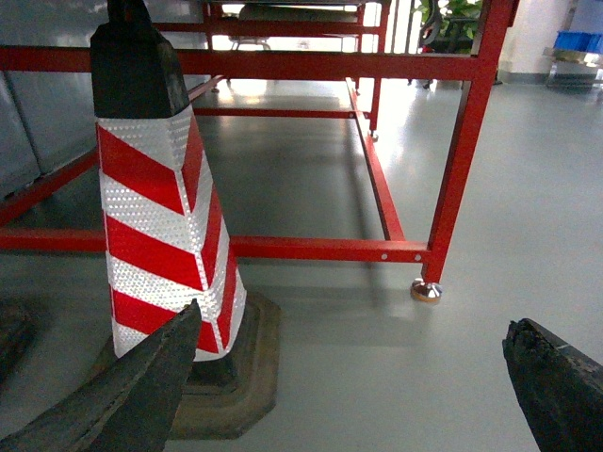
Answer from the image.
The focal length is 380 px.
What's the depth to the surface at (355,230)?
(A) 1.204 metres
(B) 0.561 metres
(A) 1.204 metres
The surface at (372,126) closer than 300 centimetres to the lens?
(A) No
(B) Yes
(B) Yes
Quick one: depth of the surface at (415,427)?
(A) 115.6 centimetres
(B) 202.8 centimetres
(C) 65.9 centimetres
(C) 65.9 centimetres
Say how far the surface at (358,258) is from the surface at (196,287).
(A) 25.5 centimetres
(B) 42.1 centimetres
(B) 42.1 centimetres
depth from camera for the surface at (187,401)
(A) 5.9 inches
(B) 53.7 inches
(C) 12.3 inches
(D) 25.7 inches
(D) 25.7 inches
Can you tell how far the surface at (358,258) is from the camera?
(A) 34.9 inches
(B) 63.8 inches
(A) 34.9 inches
